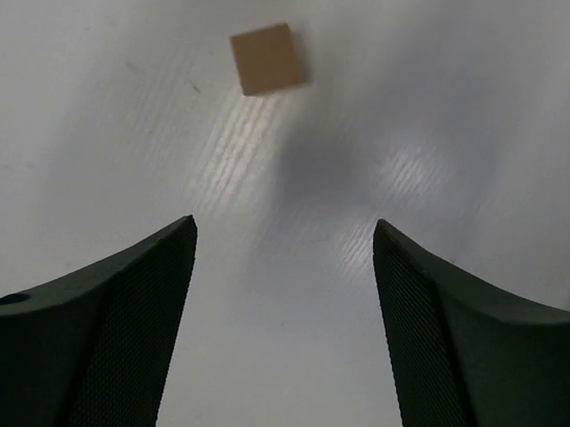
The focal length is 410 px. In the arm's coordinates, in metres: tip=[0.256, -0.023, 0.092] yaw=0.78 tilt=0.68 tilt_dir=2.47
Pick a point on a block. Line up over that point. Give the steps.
Block: at (269, 63)
Going straight down, the gripper lands at: (305, 179)
Offset right in the picture ≈ -0.015 m
Offset up in the picture ≈ 0.063 m
Picture right, in the arm's axes = (cos(yaw), sin(yaw)) = (cos(0.78), sin(0.78)) = (0.711, 0.703)
Picture up, in the arm's axes = (-sin(yaw), cos(yaw)) = (-0.703, 0.711)
Move = offset right · picture right + offset up · picture up = -0.015 · (0.711, 0.703) + 0.063 · (-0.703, 0.711) = (-0.055, 0.034) m
Target = tip + move = (0.256, -0.023) + (-0.055, 0.034) = (0.201, 0.011) m
Distance to move = √((-0.055)² + 0.034²) = 0.065 m
Lined up to begin with (within 0.02 m)? 0.065 ≥ 0.02, so no
